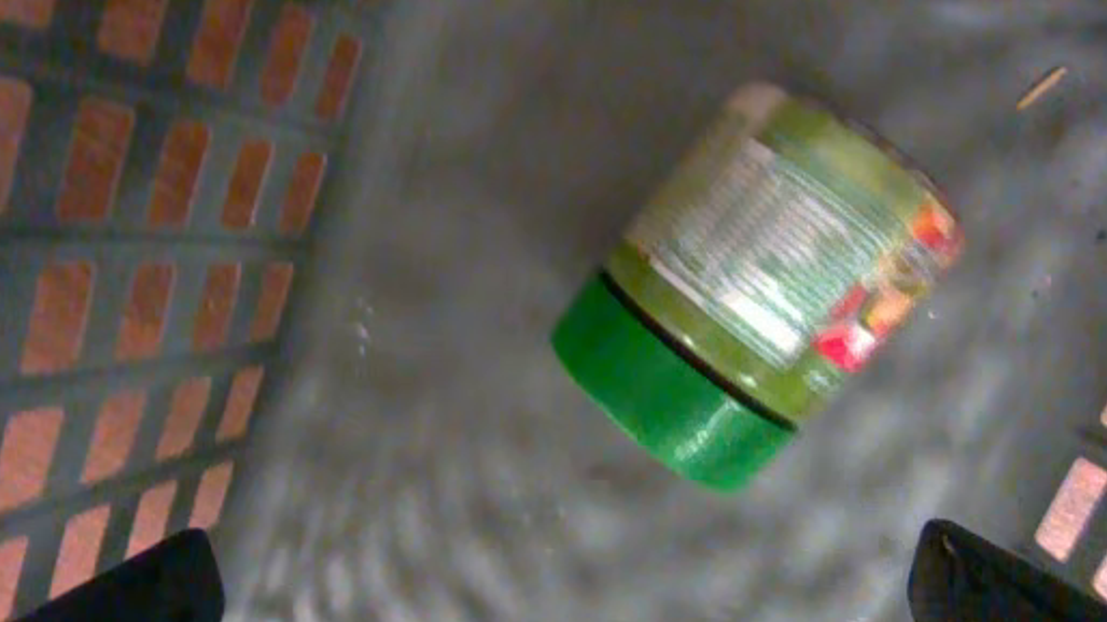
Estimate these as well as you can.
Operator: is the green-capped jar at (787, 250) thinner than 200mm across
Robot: Yep.
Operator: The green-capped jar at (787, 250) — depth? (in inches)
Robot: Estimated at 5.8in.
